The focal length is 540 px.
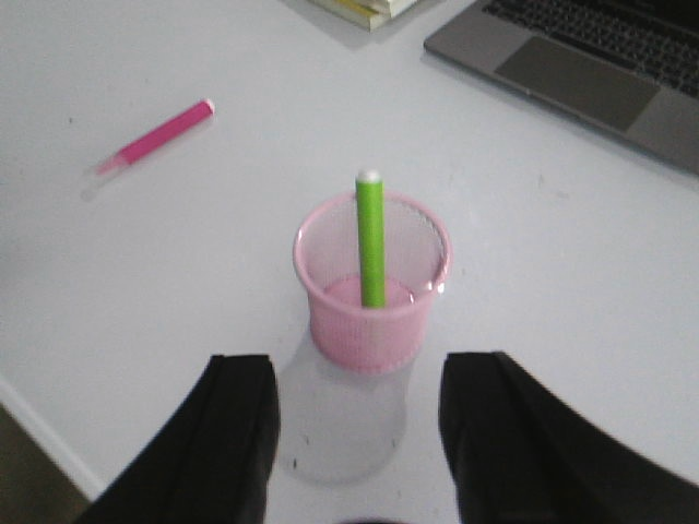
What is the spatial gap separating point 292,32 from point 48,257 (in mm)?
338

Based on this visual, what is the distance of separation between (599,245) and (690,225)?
0.080 meters

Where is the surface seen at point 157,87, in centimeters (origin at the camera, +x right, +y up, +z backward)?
(-18.4, 15.8, -52.9)

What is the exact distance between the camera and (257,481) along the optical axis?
8.9 centimetres

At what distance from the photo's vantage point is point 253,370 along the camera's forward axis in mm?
106

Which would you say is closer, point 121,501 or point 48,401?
point 121,501

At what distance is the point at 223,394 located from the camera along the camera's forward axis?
9.9 cm

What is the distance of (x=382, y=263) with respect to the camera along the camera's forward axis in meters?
0.333

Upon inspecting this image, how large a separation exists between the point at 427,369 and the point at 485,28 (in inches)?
15.12

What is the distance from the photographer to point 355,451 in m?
0.334

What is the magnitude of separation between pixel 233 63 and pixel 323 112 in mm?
119

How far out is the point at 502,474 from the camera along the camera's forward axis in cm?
8.0

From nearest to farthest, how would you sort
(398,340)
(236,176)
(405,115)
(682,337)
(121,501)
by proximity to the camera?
(121,501) < (398,340) < (682,337) < (236,176) < (405,115)

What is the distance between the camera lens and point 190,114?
19.24 inches

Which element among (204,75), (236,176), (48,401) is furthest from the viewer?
(204,75)

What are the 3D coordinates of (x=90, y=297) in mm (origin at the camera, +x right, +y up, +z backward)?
(-187, -35, -396)

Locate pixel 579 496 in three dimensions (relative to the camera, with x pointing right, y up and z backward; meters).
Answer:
(0.031, -0.033, -0.072)

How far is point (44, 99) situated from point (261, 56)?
213mm

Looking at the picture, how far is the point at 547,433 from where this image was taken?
83mm

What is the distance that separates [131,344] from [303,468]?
14.7 cm

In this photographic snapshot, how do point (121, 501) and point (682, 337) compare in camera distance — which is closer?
point (121, 501)

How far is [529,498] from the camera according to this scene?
0.248ft

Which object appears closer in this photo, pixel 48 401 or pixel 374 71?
pixel 48 401
